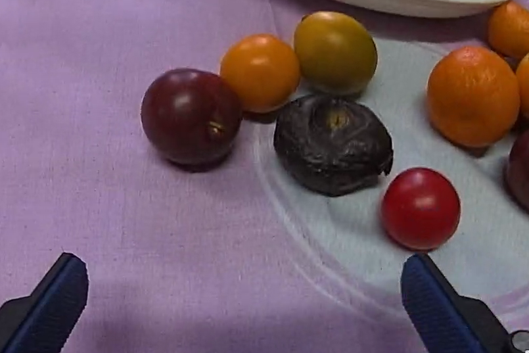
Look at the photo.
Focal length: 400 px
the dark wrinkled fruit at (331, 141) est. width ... 44 millimeters
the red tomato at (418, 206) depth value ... 130 millimeters
